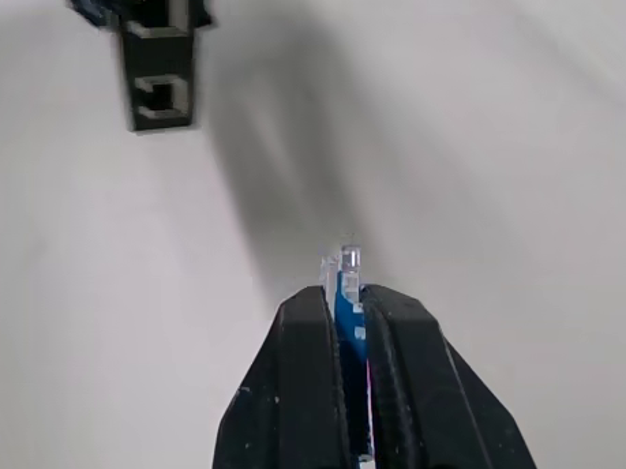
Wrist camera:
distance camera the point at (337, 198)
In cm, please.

approximately 19.9 centimeters

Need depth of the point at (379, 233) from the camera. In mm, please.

approximately 190 millimeters

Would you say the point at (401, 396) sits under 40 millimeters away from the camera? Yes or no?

no

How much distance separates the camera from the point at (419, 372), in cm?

approximately 6.7 centimeters

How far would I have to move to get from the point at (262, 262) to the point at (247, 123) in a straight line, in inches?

approximately 2.6 inches

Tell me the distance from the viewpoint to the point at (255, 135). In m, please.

approximately 0.219 meters

